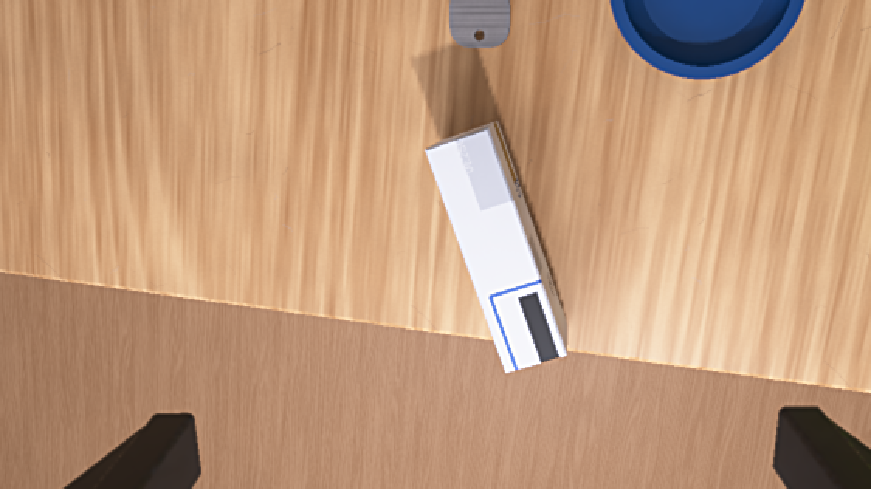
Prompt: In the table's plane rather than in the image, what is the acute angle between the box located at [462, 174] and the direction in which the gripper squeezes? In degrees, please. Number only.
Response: 71

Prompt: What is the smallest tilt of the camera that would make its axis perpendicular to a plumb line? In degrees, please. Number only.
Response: 74

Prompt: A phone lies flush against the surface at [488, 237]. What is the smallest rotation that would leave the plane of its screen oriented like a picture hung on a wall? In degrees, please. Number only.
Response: 90

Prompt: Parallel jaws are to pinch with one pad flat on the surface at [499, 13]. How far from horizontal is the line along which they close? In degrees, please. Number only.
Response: 90

